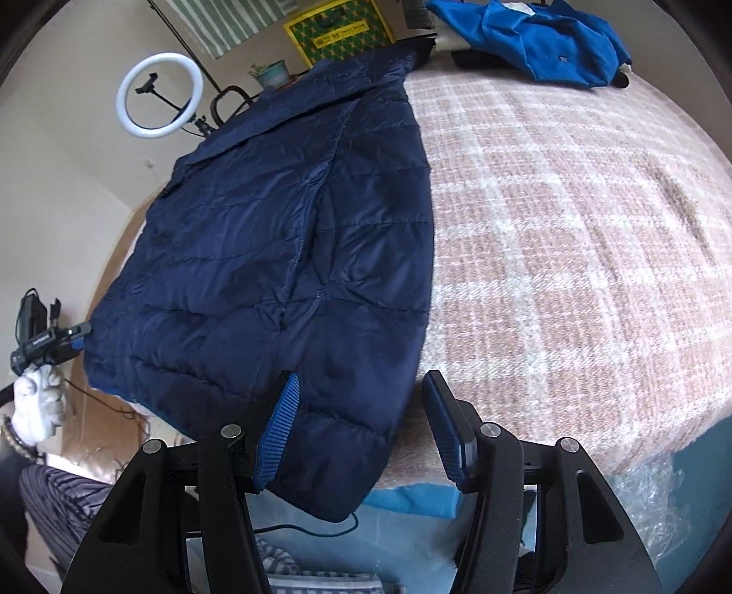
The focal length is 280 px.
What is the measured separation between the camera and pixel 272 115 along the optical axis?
35.2 cm

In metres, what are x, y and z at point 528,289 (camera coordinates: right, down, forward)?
(0.081, -0.006, 0.119)

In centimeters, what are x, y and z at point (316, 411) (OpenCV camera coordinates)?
(-1.9, 4.7, 11.3)

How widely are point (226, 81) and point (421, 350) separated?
172.5 centimetres

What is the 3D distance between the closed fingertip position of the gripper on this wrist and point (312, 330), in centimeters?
3.3

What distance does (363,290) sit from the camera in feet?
0.44

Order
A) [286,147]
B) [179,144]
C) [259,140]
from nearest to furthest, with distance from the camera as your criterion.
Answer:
[286,147]
[259,140]
[179,144]

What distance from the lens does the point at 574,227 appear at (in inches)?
4.84

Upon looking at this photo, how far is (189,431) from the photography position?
132 millimetres

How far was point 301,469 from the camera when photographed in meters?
0.10

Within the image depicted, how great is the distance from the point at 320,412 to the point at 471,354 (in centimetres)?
7.0

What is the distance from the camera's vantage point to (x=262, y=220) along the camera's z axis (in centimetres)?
19.9

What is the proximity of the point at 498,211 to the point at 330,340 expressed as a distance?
0.12 metres

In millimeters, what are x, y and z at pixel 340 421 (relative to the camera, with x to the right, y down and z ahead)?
(-9, 50, 107)

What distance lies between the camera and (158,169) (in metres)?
1.64

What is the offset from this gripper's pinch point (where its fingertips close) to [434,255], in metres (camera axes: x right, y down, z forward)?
(0.039, -0.061, 0.017)

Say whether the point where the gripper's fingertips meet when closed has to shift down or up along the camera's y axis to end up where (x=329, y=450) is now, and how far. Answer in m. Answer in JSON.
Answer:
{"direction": "down", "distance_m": 0.025}

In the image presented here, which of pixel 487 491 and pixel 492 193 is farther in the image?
pixel 492 193

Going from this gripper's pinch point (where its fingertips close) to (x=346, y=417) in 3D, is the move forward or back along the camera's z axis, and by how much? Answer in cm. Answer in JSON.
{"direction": "back", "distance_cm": 2.2}

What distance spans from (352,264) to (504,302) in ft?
0.26

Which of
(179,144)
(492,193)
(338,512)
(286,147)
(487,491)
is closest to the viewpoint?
(487,491)

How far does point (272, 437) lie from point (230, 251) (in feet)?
0.57

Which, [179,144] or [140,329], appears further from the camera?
[179,144]

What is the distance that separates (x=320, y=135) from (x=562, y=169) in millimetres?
214

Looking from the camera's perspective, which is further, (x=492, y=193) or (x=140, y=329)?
(x=140, y=329)

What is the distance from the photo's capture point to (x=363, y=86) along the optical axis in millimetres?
260

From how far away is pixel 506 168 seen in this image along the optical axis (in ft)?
0.52
